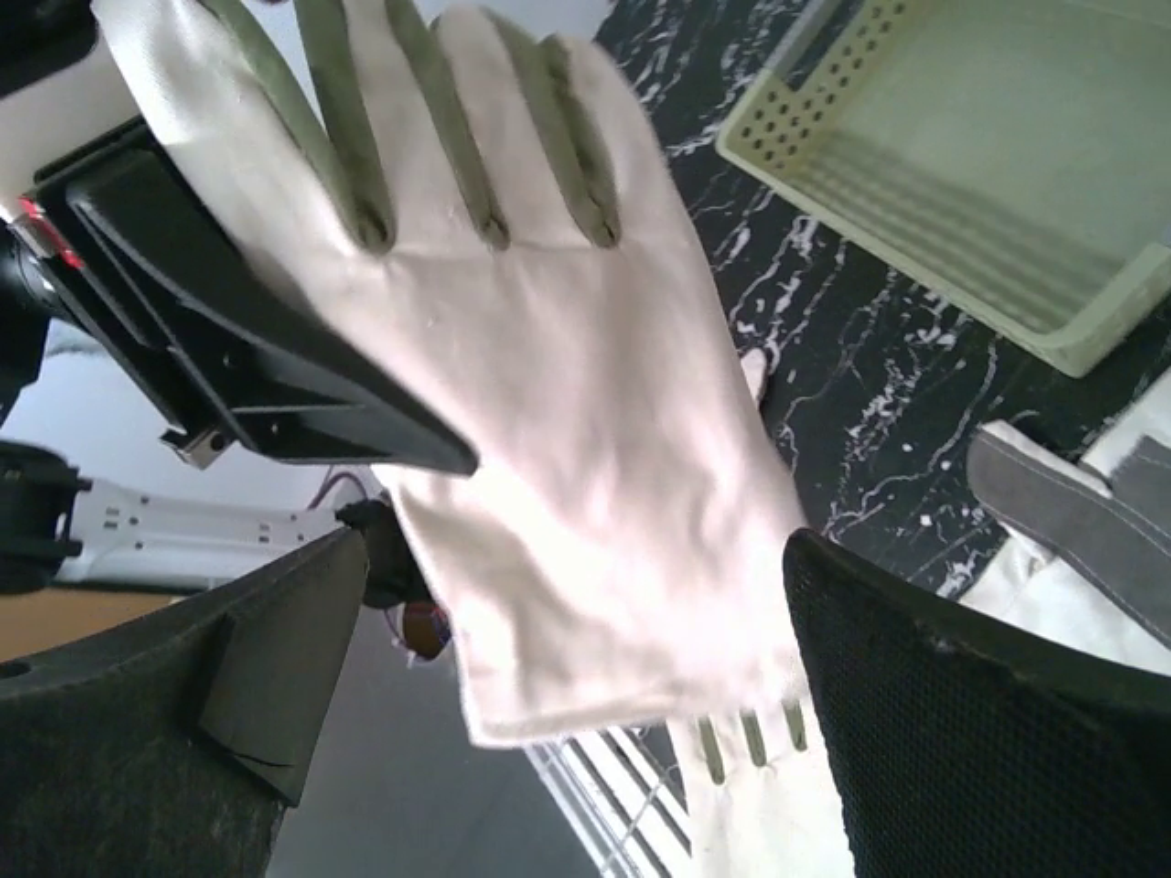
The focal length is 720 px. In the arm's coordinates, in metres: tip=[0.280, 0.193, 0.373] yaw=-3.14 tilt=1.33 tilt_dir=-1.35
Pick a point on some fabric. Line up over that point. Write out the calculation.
Fabric: pixel (1104, 529)
Where the gripper would land: (775, 597)
Gap right in the image ≈ 0.063 m
Gap up in the image ≈ 0.060 m
Image right, in the arm's axes = (cos(yaw), sin(yaw)) = (cos(-3.14), sin(-3.14)) = (-1.000, -0.002)
Image up, in the arm's axes = (-sin(yaw), cos(yaw)) = (0.002, -1.000)
Move = gap right × image right + gap up × image up = 0.063 × (-1.000, -0.002) + 0.060 × (0.002, -1.000) = (-0.063, -0.060) m
Target = tip + move = (0.280, 0.193) + (-0.063, -0.060) = (0.217, 0.133) m
Length of the move = √((-0.063)² + (-0.060)²) = 0.087 m
Lined up already (within 0.02 m)? 0.087 ≥ 0.02, so no
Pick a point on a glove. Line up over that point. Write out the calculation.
Glove: pixel (482, 227)
Where the gripper would land: (775, 597)
Gap right in the image ≈ -0.035 m
Gap up in the image ≈ 0.096 m
Image right, in the arm's axes = (cos(yaw), sin(yaw)) = (cos(-3.14), sin(-3.14)) = (-1.000, -0.002)
Image up, in the arm's axes = (-sin(yaw), cos(yaw)) = (0.002, -1.000)
Move = gap right × image right + gap up × image up = -0.035 × (-1.000, -0.002) + 0.096 × (0.002, -1.000) = (0.035, -0.096) m
Target = tip + move = (0.280, 0.193) + (0.035, -0.096) = (0.315, 0.097) m
Length of the move = √(0.035² + (-0.096)²) = 0.102 m
Lined up already (within 0.02 m)? 0.102 ≥ 0.02, so no
